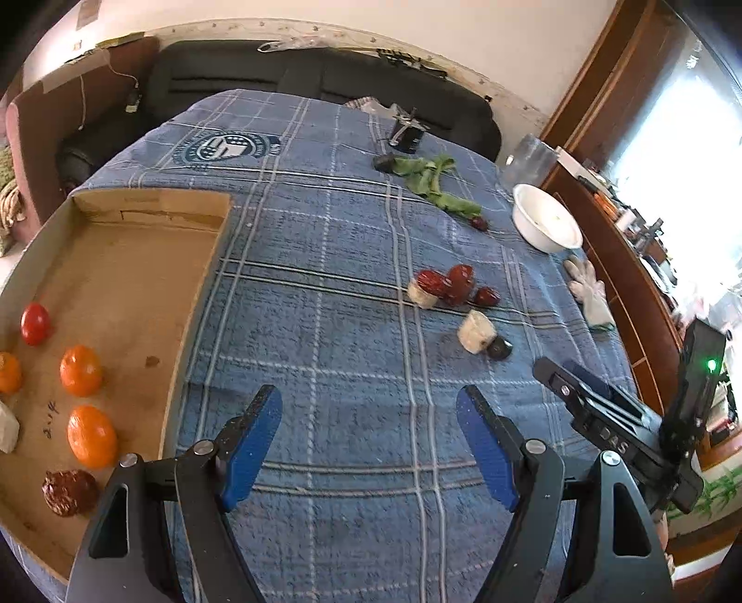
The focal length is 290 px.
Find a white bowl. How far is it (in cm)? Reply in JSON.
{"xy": [545, 222], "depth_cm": 43.6}
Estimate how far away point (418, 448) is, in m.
0.178
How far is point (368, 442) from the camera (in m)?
0.171
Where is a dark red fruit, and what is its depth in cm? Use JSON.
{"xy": [431, 281], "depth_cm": 23.3}
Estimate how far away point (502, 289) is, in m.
0.308
